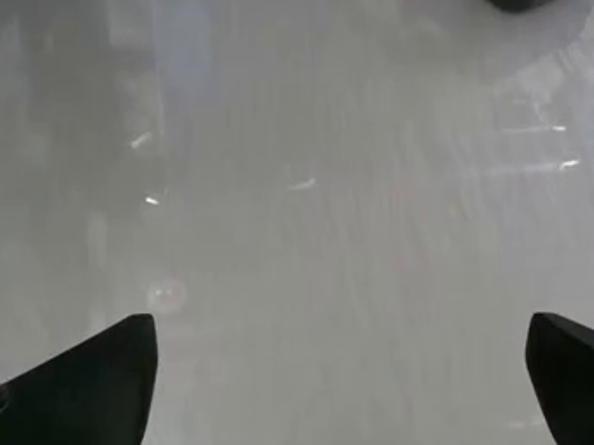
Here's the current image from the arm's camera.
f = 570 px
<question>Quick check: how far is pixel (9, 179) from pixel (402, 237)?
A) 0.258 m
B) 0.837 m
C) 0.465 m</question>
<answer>A</answer>
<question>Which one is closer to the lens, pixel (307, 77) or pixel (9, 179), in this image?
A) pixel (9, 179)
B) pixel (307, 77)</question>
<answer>A</answer>
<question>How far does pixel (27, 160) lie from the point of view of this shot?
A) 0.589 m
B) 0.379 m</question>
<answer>B</answer>
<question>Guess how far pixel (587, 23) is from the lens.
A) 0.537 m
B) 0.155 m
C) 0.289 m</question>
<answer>A</answer>
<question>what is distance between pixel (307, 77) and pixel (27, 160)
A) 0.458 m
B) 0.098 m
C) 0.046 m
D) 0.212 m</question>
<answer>D</answer>
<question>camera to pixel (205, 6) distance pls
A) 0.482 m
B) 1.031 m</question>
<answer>A</answer>
